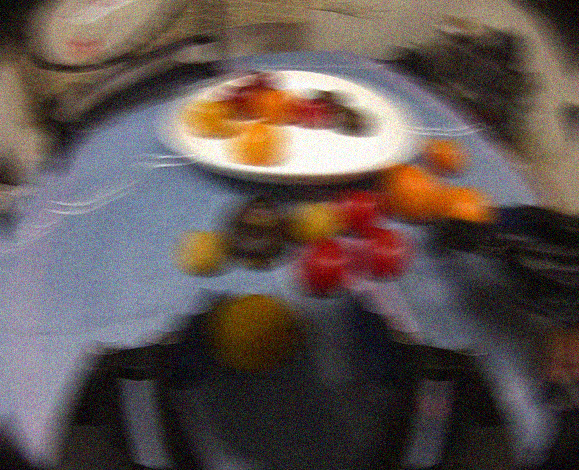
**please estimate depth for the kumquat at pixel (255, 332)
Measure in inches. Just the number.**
3.2

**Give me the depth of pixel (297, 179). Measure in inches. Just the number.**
5.3

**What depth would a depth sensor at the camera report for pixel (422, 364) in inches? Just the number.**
2.2

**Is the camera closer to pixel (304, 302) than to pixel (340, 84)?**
yes

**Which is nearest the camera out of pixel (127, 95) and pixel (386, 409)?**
pixel (386, 409)

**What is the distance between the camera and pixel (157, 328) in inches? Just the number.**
4.3

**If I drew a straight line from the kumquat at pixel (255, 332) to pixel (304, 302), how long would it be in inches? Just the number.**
1.8

